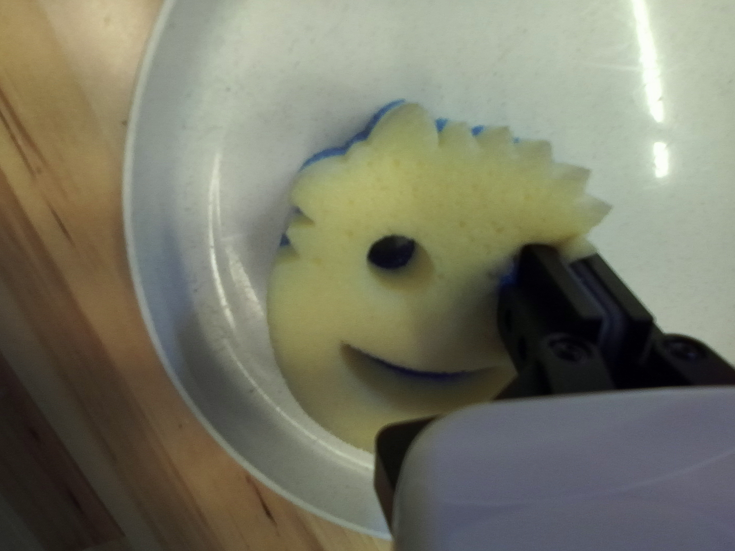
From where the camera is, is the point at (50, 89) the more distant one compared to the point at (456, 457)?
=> yes
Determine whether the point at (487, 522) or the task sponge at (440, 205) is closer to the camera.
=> the point at (487, 522)
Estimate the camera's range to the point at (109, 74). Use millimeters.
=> approx. 161 mm
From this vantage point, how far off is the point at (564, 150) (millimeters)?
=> approx. 183 mm
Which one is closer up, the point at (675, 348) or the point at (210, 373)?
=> the point at (675, 348)
